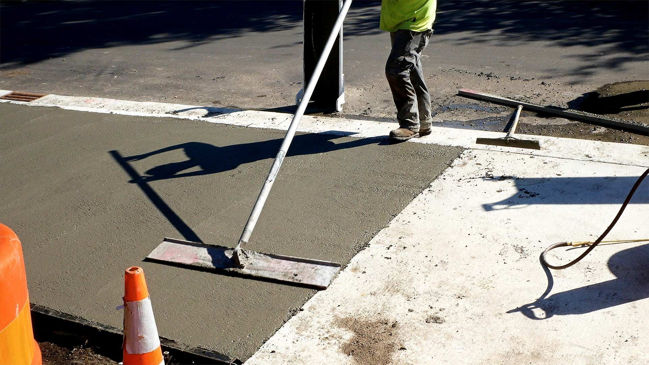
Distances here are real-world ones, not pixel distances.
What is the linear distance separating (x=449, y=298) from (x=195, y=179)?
2534 millimetres

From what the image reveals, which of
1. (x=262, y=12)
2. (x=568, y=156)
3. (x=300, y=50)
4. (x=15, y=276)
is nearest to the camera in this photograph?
(x=15, y=276)

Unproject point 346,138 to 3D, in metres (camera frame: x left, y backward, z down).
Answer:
(-0.22, -5.47, -0.43)

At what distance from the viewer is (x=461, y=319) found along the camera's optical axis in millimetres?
2875

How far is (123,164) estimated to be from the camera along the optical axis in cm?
519

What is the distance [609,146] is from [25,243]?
4.61 m

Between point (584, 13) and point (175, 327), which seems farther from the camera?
point (584, 13)

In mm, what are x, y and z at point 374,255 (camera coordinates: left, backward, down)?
(-306, -3488, 447)

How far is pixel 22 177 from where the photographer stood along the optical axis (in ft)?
16.6

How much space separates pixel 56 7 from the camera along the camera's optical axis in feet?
54.2

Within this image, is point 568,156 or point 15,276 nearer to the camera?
point 15,276

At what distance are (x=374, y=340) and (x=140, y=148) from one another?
3584mm

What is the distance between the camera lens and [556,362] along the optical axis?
100 inches

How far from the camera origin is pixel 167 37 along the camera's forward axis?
37.2 ft

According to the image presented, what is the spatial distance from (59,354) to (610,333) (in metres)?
2.72

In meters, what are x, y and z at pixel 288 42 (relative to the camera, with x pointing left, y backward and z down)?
(0.64, -10.22, -2.50)

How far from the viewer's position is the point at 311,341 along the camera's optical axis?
111 inches

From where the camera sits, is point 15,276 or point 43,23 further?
point 43,23

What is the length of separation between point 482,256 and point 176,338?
1788 mm

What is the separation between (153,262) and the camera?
11.8 feet

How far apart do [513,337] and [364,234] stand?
126 centimetres

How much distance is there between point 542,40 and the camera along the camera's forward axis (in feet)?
29.3

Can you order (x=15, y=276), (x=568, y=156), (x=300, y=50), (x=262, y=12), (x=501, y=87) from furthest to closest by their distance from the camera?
(x=262, y=12) → (x=300, y=50) → (x=501, y=87) → (x=568, y=156) → (x=15, y=276)
